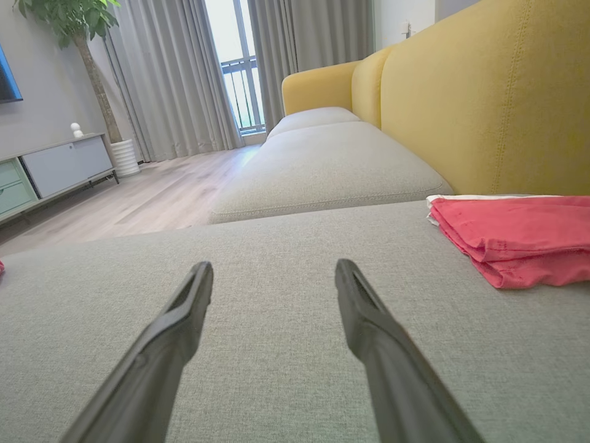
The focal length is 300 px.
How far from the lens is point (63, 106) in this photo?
276.4cm

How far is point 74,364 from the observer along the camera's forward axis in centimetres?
23.5

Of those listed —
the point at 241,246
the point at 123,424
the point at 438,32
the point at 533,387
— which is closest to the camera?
the point at 123,424

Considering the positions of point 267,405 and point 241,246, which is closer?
point 267,405

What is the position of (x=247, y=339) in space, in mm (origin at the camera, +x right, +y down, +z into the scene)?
(-39, 97, 239)

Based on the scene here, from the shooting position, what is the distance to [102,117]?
324.7 centimetres

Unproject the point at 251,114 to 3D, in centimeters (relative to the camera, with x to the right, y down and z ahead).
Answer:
(-55.1, -132.8, 383.8)

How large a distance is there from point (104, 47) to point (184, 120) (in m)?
1.178

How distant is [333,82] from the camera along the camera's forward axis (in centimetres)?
265.6

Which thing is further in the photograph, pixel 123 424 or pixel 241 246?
pixel 241 246

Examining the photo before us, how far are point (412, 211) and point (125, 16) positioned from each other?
4.249m

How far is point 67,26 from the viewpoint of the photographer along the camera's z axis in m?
2.649

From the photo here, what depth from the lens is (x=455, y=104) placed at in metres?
0.694

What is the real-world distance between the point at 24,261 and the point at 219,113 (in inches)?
139.78

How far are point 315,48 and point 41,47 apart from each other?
2.637m

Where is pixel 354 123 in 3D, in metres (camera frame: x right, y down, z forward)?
(0.270, -0.448, 1.465)

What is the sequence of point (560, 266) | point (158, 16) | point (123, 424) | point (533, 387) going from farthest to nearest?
point (158, 16)
point (560, 266)
point (533, 387)
point (123, 424)

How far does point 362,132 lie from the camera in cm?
121.5

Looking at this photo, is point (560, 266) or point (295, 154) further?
point (295, 154)

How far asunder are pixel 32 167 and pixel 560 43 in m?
2.725

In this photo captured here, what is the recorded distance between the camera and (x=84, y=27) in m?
2.735

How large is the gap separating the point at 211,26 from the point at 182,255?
3.890 meters

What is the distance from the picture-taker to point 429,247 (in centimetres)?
33.6
